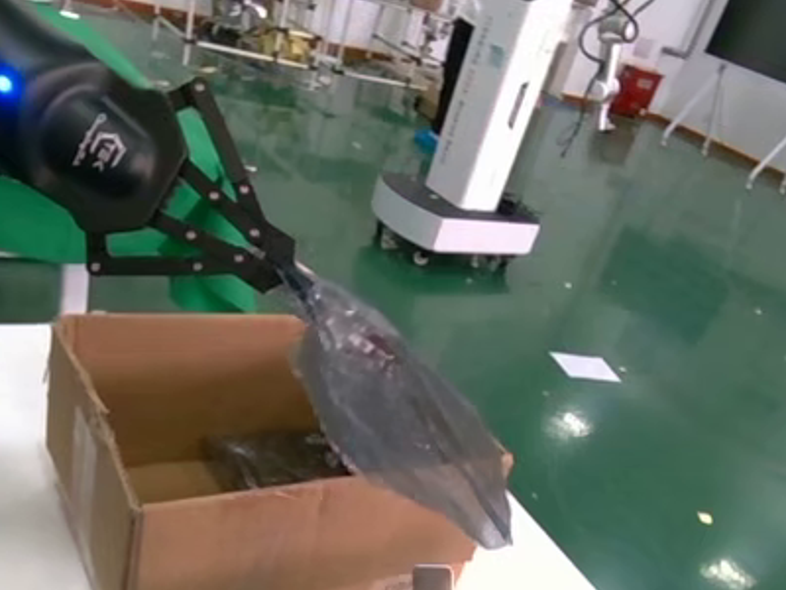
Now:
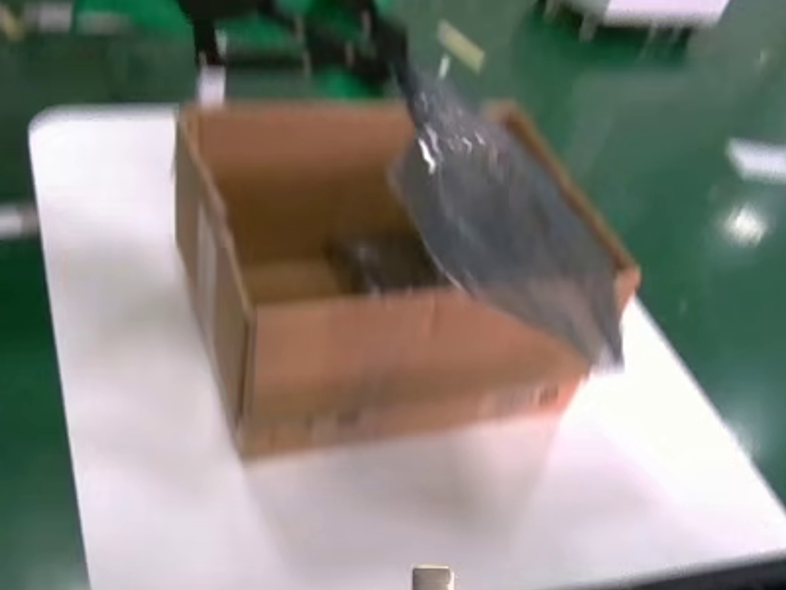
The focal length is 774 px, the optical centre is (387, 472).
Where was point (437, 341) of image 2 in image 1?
[325, 528]
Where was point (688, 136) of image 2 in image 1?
[517, 348]
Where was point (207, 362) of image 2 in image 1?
[81, 568]
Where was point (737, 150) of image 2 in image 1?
[558, 360]
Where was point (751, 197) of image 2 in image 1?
[577, 399]
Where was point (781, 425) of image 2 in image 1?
out of view
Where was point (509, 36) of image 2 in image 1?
[351, 265]
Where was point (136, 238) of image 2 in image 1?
[2, 446]
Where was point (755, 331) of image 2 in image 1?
[600, 514]
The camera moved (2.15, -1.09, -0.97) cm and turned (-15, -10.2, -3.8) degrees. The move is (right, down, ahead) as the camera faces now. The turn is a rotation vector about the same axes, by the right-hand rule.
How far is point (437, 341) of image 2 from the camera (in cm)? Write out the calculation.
Same point in image 1: (325, 528)
Lens distortion: small
With the camera's turn undone = (325, 528) rotated by (15, 10.2, 3.8) degrees = (467, 323)
Disparity in x = 467 - 437 = 30 px
Pixels from centre = 467 - 387 = 80 px
Depth = (focal length × move right - pixels from centre × move ahead) / disparity = (774 × 2.15 - 80 × (-0.97)) / 30 = (1664.1 - (-77.6)) / 30 = 1741.7 / 30 = 58.1 cm
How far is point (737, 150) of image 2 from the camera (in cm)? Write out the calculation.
Same point in image 1: (558, 360)
Lens distortion: small
With the camera's turn undone = (558, 360) rotated by (15, 10.2, 3.8) degrees = (746, 144)
Disparity in x = 746 - 737 = 9 px, too small to triangulate
Depth by eye ≈ 267.6 cm
